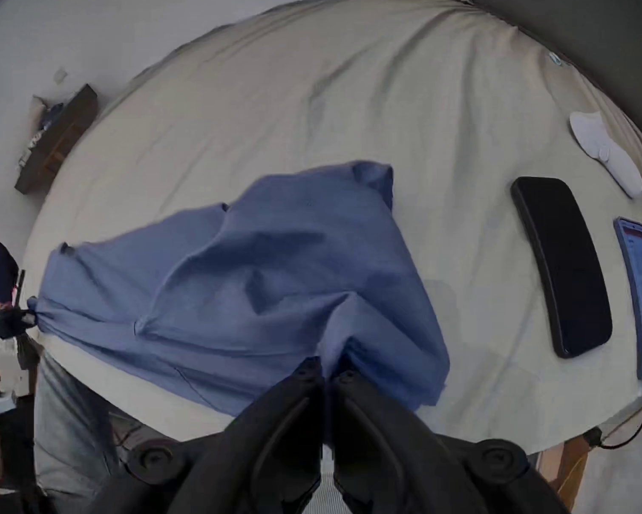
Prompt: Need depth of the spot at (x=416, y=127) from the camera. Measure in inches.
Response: 8.2

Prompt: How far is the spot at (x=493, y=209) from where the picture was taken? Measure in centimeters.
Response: 16.1

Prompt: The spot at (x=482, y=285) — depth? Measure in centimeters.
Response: 14.3

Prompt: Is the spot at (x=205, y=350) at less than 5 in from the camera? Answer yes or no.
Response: no

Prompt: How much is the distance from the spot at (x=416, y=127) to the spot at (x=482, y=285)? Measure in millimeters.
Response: 163

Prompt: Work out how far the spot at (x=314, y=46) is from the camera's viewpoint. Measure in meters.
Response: 0.357

